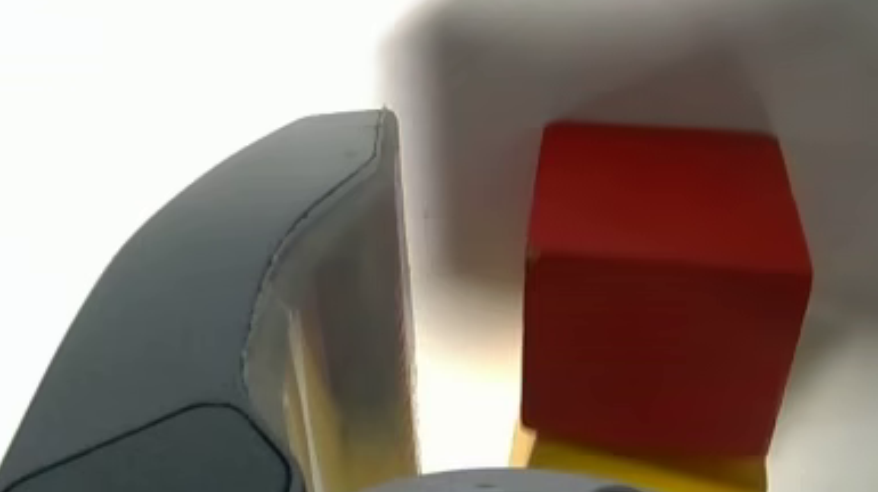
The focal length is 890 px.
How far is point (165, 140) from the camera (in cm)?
18.4
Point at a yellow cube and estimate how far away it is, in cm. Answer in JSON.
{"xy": [648, 470], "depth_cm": 14.9}
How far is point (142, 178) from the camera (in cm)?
19.2
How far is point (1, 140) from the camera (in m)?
0.195
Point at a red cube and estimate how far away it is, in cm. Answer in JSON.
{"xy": [667, 281], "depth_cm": 13.0}
